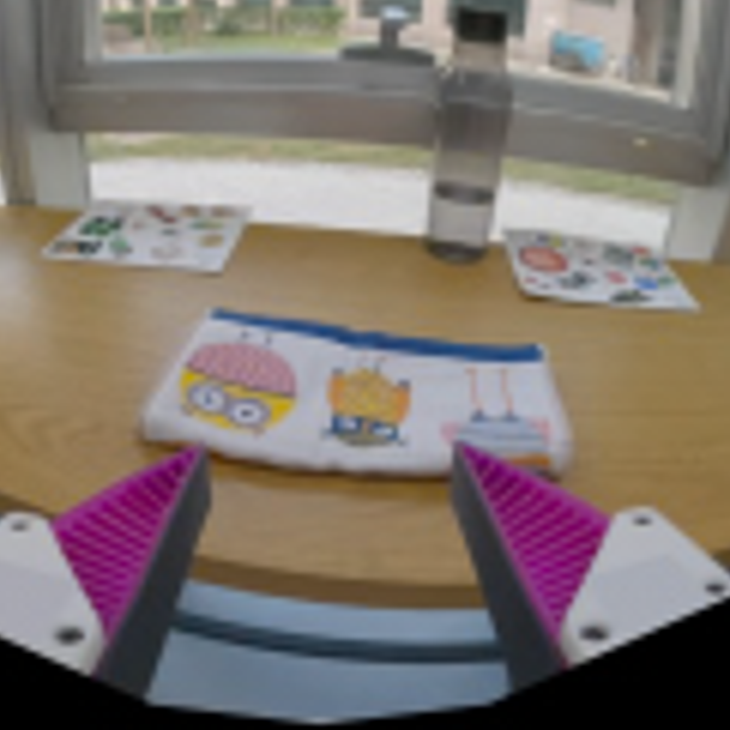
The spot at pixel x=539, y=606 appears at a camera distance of 9.1 centimeters.
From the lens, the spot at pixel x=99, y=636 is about 7.1 centimeters away.
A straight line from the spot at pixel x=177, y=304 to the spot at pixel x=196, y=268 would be 6.0 centimeters long.
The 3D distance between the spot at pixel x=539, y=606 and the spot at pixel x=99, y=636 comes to 7.8 centimeters.
